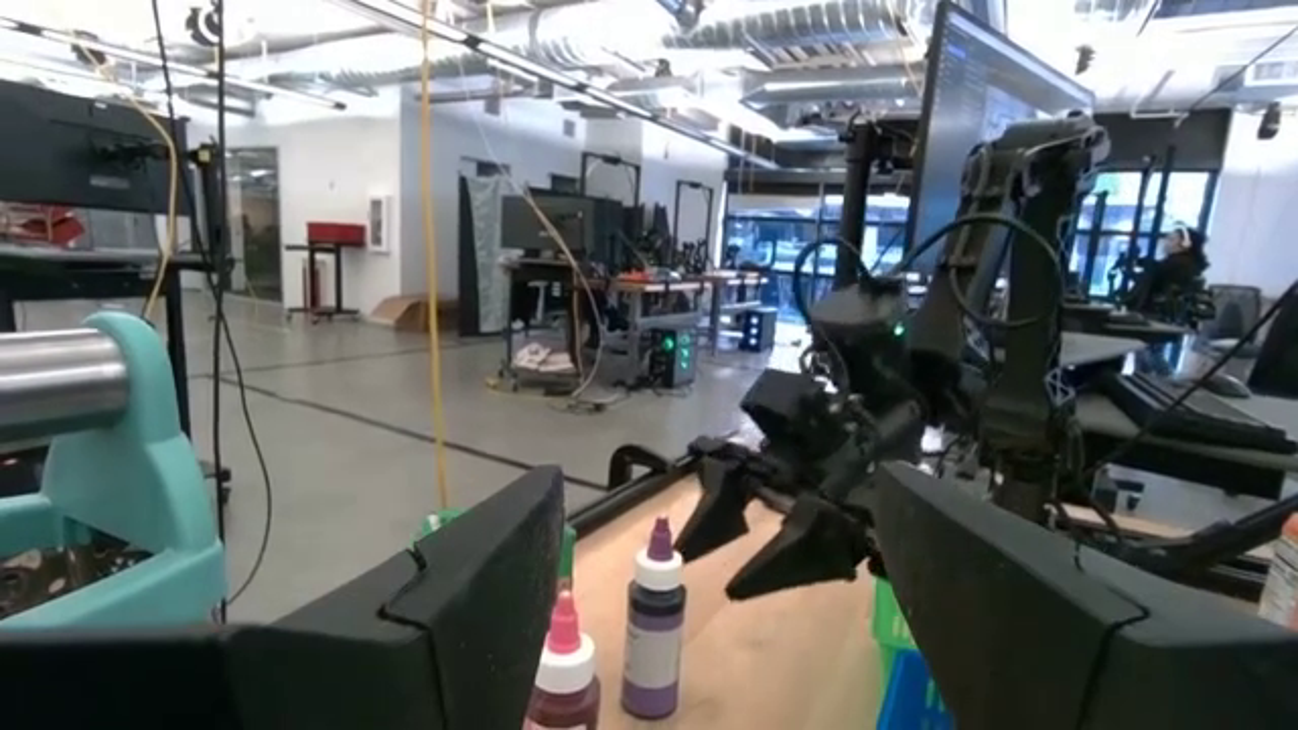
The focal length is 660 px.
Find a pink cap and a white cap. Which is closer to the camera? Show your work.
Pink cap: pixel (570, 641), depth ~ 28.8 cm
White cap: pixel (656, 570), depth ~ 37.0 cm
Depths: 28.8 < 37.0
Closer: pink cap
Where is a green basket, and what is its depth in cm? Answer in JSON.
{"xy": [889, 639], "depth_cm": 38.2}
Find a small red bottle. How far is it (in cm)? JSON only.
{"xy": [564, 692], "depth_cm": 28.2}
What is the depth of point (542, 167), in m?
5.990
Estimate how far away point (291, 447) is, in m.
3.243
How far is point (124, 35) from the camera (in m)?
4.535
